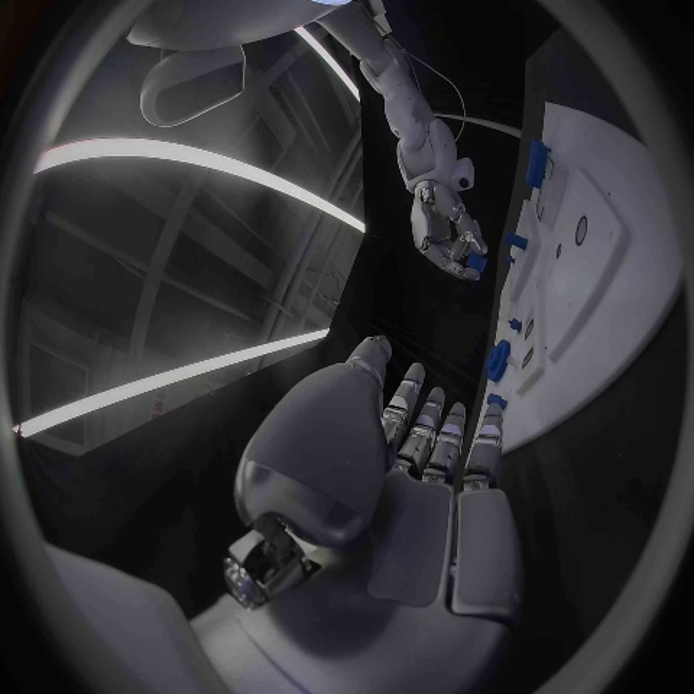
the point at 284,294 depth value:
2.5 metres
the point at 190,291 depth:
1.7 metres
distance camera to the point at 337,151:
2.5 metres
